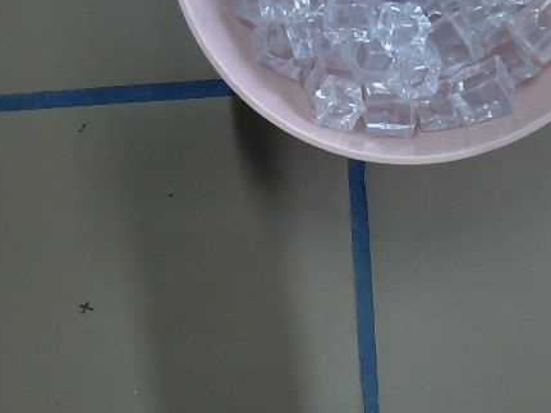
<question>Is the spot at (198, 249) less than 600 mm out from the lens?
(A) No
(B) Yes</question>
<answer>B</answer>
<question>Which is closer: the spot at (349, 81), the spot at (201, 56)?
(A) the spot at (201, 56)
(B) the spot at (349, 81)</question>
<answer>B</answer>
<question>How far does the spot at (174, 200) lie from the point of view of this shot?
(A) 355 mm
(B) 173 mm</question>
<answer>A</answer>
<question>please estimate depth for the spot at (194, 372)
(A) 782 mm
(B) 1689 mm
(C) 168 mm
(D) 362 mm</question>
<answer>D</answer>
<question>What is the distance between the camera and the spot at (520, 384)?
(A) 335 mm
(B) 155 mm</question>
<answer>A</answer>
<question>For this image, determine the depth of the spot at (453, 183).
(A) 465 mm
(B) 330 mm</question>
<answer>B</answer>
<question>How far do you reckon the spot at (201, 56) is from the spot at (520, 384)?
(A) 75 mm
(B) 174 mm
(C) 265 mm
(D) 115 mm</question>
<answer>C</answer>
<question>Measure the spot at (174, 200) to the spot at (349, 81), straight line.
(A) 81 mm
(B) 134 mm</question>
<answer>B</answer>
